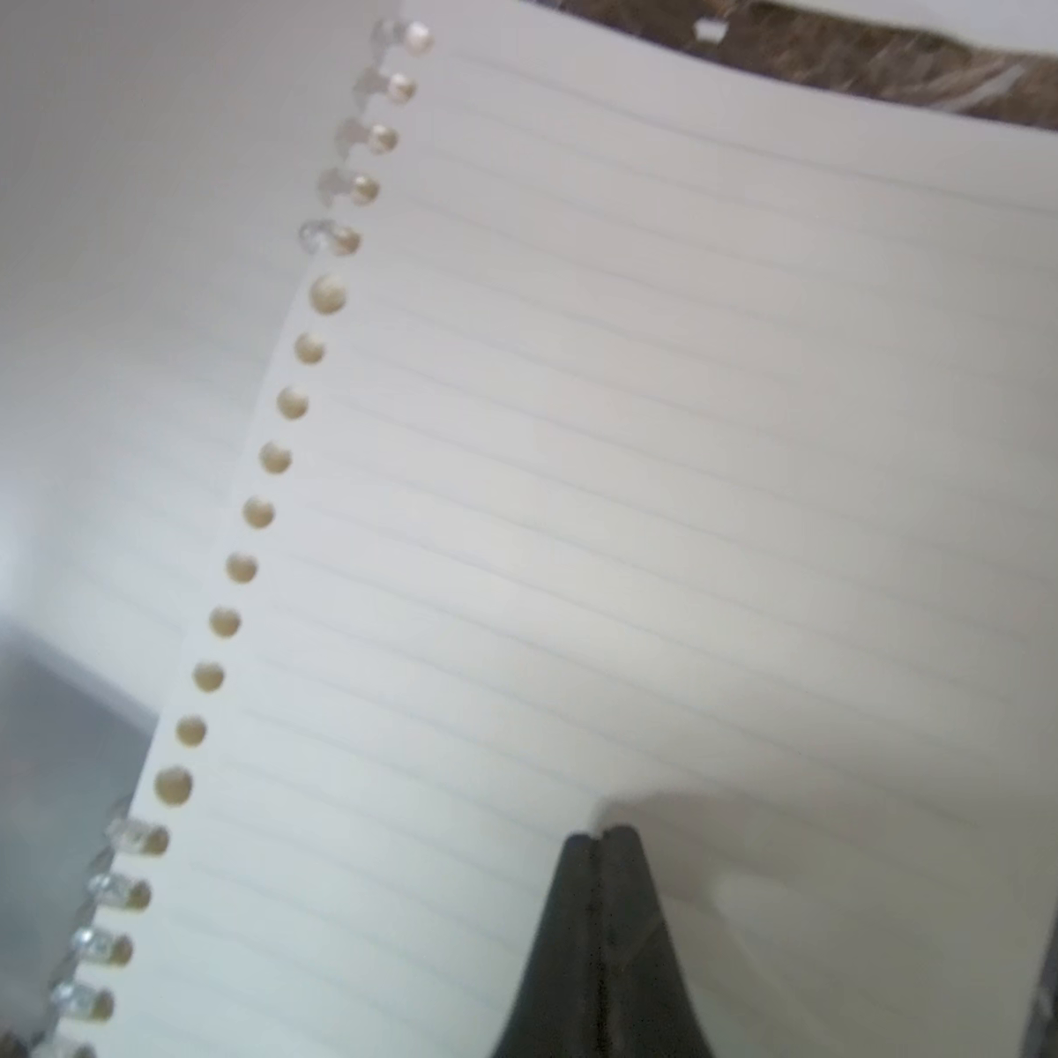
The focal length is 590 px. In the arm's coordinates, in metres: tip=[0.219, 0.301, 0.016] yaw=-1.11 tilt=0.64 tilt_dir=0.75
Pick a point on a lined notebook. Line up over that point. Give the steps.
Lined notebook: at (706, 472)
Going straight down, the gripper lands at: (609, 853)
Offset right in the picture ≈ 0.017 m
Offset up in the picture ≈ 0.060 m
Picture right, in the arm's axes = (cos(yaw), sin(yaw)) = (cos(-1.11), sin(-1.11)) = (0.445, -0.896)
Picture up, in the arm's axes = (-sin(yaw), cos(yaw)) = (0.896, 0.445)
Move = offset right × picture right + offset up × picture up = 0.017 × (0.445, -0.896) + 0.060 × (0.896, 0.445) = (0.061, 0.011) m
Goal = tip + move = (0.219, 0.301) + (0.061, 0.011) = (0.280, 0.312) m
Distance to move = √(0.061² + 0.011²) = 0.062 m
Lined up before moving (within 0.02 m)? 0.062 ≥ 0.02, so no
